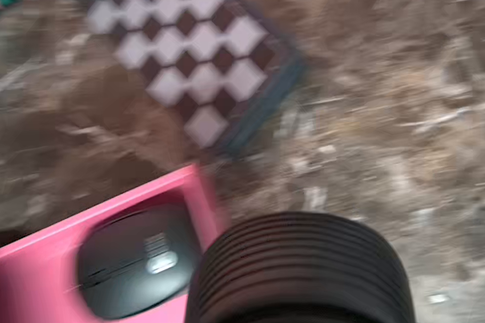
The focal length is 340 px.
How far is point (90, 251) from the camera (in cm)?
21.6
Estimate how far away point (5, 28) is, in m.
0.435
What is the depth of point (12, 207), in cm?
41.2
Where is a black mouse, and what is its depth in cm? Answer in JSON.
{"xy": [140, 256], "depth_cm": 20.8}
